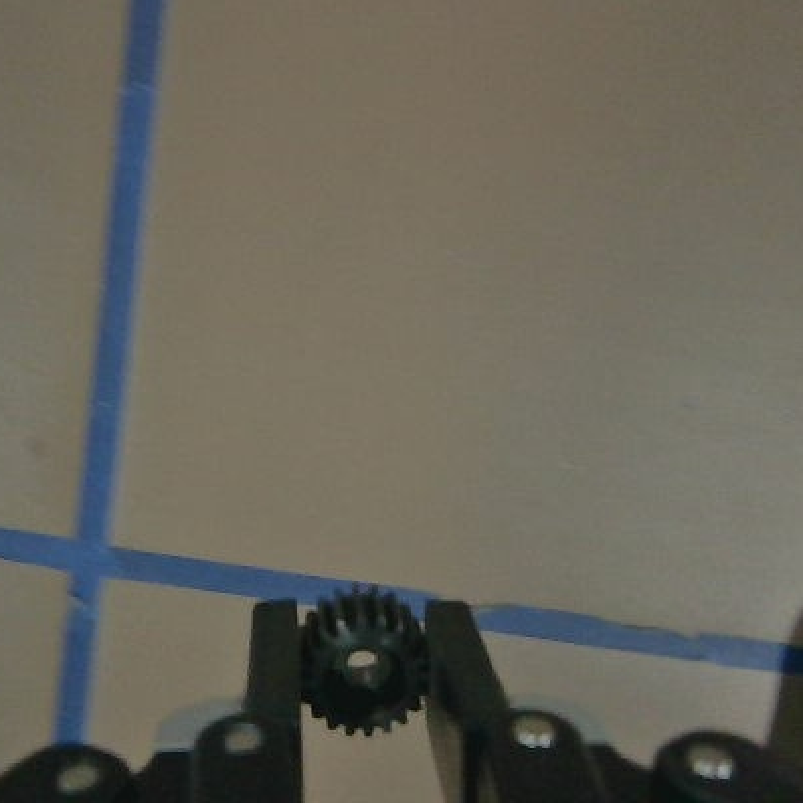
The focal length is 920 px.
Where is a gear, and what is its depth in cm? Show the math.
Pixel: (364, 655)
Opposite edges: (301, 661), (428, 661)
Size in the image = 428 - 301 = 127 px
True size: about 1.9 cm
Depth = focal length * true size / size in the image = 920 * 1.9 / 127 = 13.8 cm
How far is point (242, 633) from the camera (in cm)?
28.5
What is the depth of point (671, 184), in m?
0.262
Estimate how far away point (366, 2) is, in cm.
25.2
